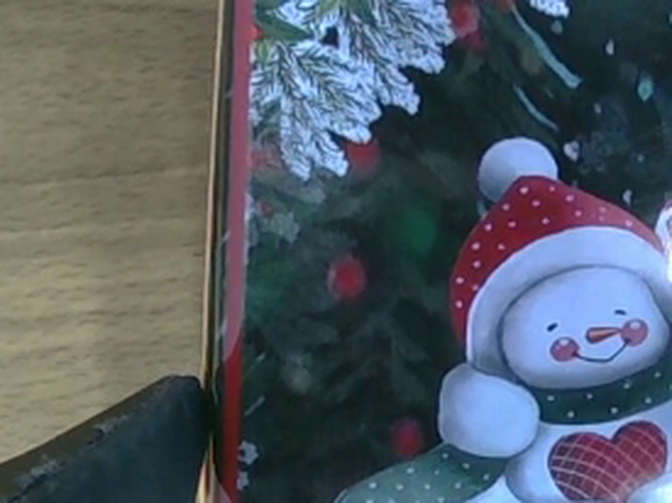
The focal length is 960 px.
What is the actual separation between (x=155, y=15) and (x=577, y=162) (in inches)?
3.82

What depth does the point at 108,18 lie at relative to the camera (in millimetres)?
193

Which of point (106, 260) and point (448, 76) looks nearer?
point (448, 76)

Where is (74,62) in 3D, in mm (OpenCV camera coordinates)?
(-49, -36, 195)

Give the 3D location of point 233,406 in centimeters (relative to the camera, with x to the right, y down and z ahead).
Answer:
(-1.5, 2.3, 14.4)

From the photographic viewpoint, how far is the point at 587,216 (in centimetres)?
13.4

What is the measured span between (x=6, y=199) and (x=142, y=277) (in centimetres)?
3.0

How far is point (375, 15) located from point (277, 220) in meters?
0.031

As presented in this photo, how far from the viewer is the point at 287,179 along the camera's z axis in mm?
136

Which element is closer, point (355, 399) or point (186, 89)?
point (355, 399)

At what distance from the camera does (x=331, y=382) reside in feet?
0.467

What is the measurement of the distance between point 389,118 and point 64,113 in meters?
0.088

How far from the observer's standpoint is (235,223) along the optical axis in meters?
0.138

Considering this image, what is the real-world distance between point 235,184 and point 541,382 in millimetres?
53

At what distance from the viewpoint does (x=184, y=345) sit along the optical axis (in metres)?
0.208

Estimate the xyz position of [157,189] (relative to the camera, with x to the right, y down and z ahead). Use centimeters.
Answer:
(-3.5, -1.2, 20.0)

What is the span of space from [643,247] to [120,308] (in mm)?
115

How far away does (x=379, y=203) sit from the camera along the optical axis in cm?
13.6

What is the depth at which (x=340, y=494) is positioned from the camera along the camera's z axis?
0.147m

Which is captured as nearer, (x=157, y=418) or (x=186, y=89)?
(x=157, y=418)

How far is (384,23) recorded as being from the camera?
0.428ft
